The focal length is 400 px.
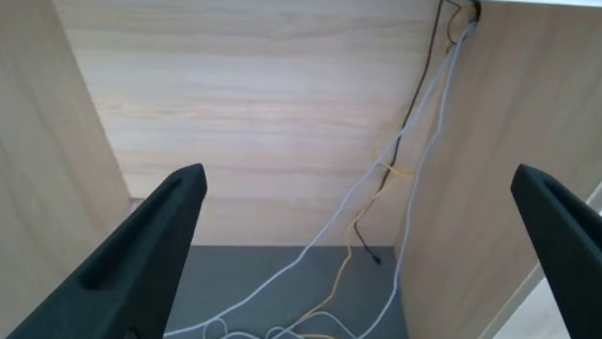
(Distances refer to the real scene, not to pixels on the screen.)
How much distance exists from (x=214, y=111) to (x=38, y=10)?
329mm

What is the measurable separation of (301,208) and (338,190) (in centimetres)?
11.4

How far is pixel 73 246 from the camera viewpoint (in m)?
0.810

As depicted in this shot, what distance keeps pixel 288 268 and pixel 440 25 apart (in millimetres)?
729

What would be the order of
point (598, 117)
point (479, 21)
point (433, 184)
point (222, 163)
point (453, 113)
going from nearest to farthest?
point (598, 117) < point (479, 21) < point (453, 113) < point (433, 184) < point (222, 163)

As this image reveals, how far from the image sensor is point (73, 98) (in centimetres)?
82.2

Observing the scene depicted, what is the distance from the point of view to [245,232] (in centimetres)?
117.7

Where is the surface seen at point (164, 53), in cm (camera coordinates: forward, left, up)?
(82.2, 25.5, 21.5)

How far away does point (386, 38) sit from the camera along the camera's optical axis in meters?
0.789

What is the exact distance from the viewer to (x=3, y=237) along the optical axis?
25.14 inches

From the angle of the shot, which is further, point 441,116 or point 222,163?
point 222,163

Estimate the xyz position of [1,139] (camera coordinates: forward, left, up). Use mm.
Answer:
(642, 429, 41)

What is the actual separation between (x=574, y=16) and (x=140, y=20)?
679 millimetres

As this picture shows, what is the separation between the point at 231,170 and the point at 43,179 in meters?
0.390

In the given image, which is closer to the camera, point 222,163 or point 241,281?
point 222,163

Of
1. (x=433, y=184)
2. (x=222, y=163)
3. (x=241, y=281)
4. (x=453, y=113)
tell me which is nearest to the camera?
(x=453, y=113)

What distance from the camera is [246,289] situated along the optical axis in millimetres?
1117

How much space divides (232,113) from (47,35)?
340mm

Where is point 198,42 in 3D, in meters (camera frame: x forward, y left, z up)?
(0.805, 0.187, 0.232)

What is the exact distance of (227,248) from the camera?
1.202 metres

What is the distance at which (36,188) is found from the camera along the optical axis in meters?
0.709

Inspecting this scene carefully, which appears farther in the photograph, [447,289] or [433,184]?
[433,184]

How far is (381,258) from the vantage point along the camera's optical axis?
3.863 ft
